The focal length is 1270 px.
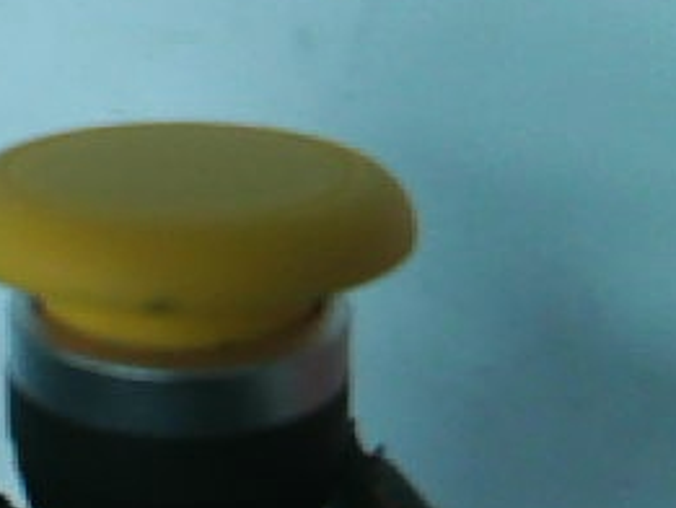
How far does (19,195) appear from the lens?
9.3 centimetres

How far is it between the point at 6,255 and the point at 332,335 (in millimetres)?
27

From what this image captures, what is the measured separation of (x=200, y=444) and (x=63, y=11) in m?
0.165

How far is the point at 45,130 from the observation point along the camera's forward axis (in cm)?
24.4

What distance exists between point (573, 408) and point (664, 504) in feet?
0.077

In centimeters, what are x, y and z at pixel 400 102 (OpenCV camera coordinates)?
(1.1, -2.8, 24.0)

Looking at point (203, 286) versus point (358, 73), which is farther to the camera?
point (358, 73)

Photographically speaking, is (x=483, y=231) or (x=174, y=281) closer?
(x=174, y=281)

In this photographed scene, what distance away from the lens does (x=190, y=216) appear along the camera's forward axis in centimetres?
9.3

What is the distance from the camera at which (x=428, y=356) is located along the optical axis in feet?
0.810

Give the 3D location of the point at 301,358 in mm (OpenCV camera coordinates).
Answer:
(-3, 8, 97)

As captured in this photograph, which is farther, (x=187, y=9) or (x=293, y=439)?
(x=187, y=9)

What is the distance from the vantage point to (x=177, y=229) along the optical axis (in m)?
0.091

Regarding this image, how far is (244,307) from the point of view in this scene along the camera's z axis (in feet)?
0.303

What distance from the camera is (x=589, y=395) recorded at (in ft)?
0.807

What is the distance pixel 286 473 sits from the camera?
98 millimetres

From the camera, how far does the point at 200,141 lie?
0.373 ft

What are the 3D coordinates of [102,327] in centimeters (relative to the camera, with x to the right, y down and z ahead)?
(-1.7, 0.6, 9.4)

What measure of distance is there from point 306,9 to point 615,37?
54 millimetres
